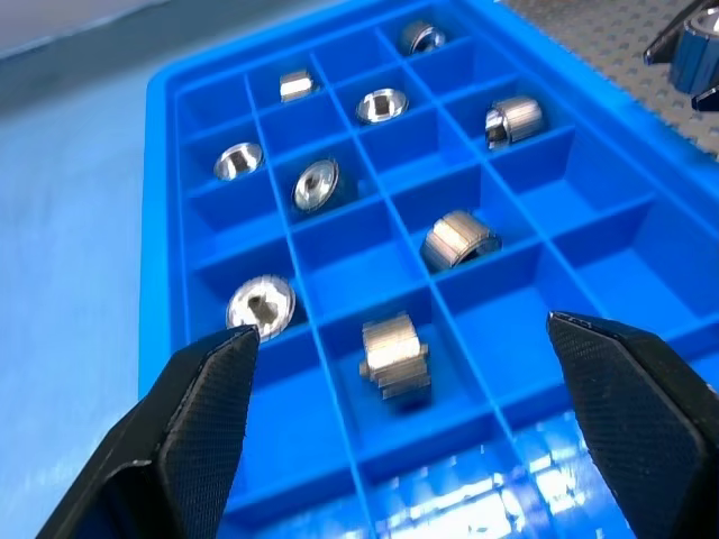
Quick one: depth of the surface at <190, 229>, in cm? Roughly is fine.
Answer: 23cm
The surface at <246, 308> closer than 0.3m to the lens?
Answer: Yes
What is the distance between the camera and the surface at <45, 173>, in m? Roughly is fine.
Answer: 0.37m
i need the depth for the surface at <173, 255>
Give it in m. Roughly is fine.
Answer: 0.20m
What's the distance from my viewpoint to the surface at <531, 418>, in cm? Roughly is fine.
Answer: 17cm
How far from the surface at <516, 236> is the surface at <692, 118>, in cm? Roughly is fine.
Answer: 14cm
